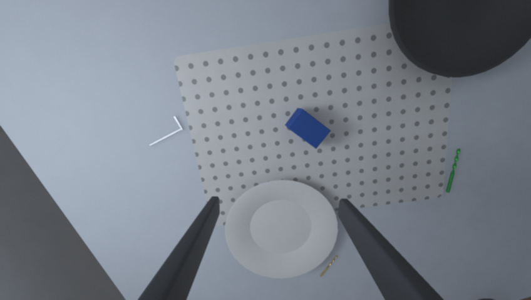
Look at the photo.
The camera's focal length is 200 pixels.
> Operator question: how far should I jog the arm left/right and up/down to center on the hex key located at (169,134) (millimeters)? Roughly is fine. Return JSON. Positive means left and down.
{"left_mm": 148, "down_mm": -26}
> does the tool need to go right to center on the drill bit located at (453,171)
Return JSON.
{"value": true}
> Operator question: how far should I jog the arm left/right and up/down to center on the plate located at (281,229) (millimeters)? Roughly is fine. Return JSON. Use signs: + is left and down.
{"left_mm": -14, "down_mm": 126}
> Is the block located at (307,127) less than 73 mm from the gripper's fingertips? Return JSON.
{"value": false}
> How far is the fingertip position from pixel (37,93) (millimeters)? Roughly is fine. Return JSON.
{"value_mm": 364}
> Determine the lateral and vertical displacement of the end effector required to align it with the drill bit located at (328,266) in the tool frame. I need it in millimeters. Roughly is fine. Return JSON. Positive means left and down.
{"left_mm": -96, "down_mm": 201}
